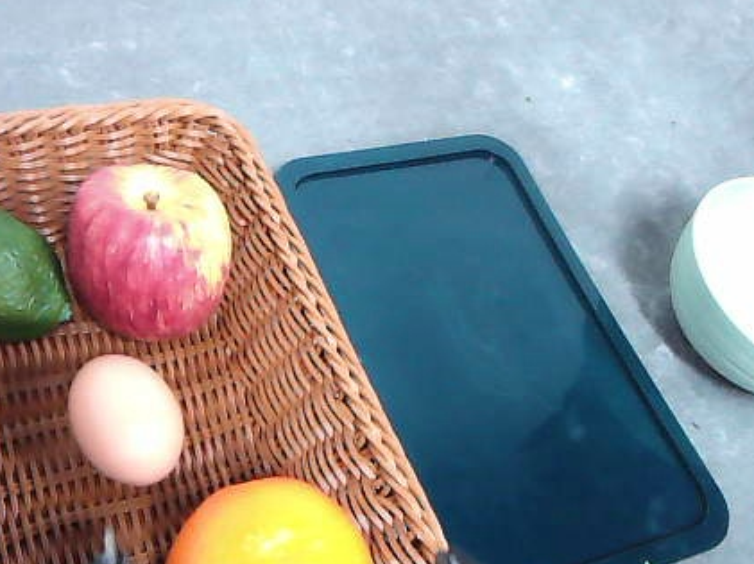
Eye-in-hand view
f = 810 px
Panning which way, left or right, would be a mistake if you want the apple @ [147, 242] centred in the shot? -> right
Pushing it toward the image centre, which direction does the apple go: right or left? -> right
